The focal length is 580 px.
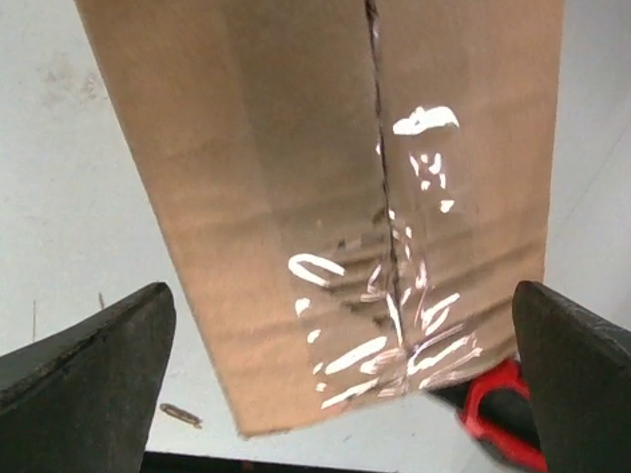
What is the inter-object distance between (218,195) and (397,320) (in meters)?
0.06

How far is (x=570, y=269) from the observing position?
0.38 metres

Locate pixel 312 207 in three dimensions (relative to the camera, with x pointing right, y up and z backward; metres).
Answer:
(-0.001, 0.007, -0.131)

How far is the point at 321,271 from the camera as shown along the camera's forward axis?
13.8cm

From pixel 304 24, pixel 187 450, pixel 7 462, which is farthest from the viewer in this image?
pixel 187 450

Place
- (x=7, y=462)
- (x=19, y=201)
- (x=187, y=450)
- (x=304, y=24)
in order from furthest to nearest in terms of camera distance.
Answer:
(x=187, y=450) → (x=19, y=201) → (x=304, y=24) → (x=7, y=462)

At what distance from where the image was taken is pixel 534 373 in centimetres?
12.9

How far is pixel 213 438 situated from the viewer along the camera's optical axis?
1.061 ft

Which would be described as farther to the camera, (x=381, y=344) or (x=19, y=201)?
(x=19, y=201)

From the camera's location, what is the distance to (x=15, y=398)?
0.08 meters

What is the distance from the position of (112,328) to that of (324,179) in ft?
0.17

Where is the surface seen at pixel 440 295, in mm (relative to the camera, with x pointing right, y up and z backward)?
(33, -15, -148)

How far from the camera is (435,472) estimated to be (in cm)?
43.2

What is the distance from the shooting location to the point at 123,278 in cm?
25.5

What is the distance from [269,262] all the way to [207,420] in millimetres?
206

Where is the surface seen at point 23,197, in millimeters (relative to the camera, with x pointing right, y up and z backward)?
(-110, 15, -223)

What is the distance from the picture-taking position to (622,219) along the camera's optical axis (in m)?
0.37

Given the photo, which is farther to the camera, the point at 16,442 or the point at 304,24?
the point at 304,24

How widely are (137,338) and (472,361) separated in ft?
0.30

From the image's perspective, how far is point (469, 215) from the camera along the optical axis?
0.14 m

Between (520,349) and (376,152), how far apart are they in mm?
60

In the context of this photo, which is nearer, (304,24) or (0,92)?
(304,24)

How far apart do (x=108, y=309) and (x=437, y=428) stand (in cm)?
33.1
